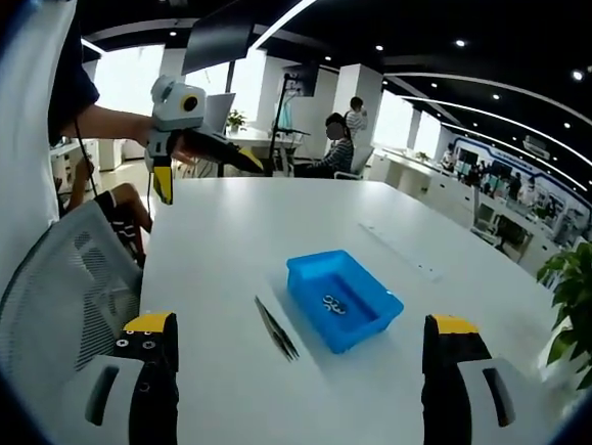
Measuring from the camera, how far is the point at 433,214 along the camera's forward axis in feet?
2.925

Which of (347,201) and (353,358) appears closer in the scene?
(353,358)

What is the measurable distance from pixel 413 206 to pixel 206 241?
3.008 feet

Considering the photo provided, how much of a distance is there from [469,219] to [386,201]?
176.0 cm

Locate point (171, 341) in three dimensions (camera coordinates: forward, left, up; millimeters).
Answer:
(79, 60, -57)

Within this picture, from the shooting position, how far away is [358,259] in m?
0.468

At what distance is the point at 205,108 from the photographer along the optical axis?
0.265m

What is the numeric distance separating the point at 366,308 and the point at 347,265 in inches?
3.51

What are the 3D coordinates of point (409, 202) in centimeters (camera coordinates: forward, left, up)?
(98.7, -57.5, 10.3)

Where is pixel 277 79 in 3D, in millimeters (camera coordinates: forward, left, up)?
(3812, 409, 3001)

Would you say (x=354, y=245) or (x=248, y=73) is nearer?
(x=354, y=245)

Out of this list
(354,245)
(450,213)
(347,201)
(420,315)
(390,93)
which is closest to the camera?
(420,315)

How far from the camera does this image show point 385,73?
354.6 cm

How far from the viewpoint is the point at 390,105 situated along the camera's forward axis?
182.09 inches

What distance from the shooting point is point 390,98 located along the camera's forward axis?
14.894ft

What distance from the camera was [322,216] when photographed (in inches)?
25.65

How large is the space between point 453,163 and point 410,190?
208.9 centimetres

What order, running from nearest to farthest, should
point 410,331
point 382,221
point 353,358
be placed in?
point 353,358, point 410,331, point 382,221

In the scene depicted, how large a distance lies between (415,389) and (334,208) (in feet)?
1.987

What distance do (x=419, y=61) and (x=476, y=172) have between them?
2.916m

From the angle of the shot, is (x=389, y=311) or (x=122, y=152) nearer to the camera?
(x=389, y=311)

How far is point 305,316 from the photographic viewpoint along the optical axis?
307 mm

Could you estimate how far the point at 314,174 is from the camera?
2341 millimetres
